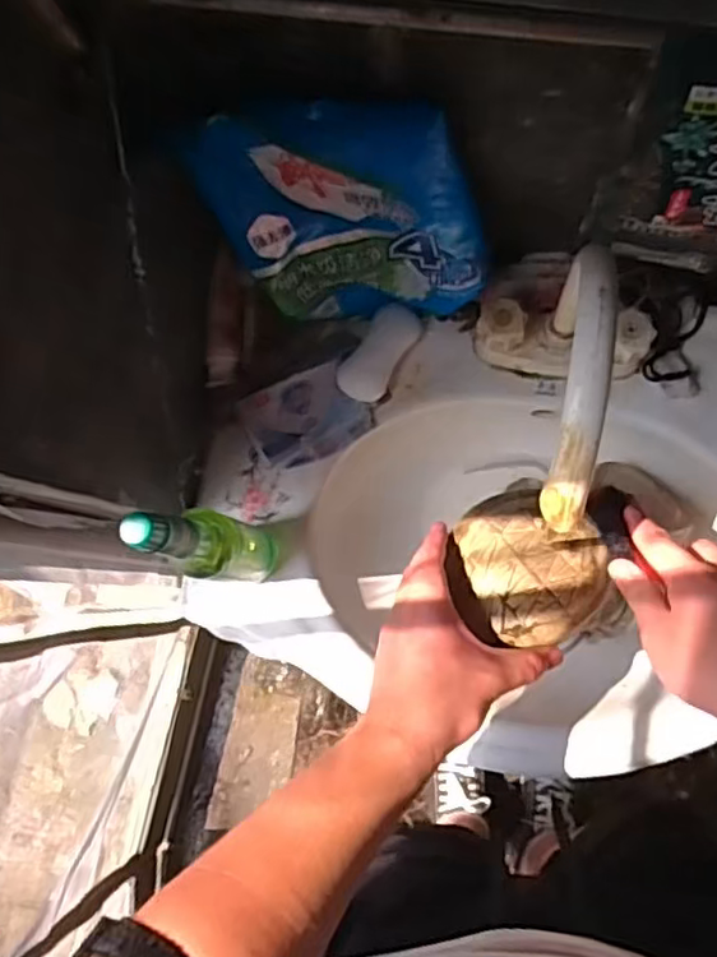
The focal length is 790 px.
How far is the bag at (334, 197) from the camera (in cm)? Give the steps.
Opposite edges: (210, 210), (477, 210)
True size ~ 19.4 cm
Apparent size = 477 - 210 = 267 px
Distance = focal length * true size / apparent size = 790 * 19.4 / 267 = 57.4 cm
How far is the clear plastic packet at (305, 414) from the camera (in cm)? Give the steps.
Opposite edges: (258, 455), (368, 404)
True size ~ 10.2 cm
Apparent size = sqrt((368 - 258)**2 + (455 - 404)**2) = 121 px
Distance = focal length * true size / apparent size = 790 * 10.2 / 121 = 66.6 cm
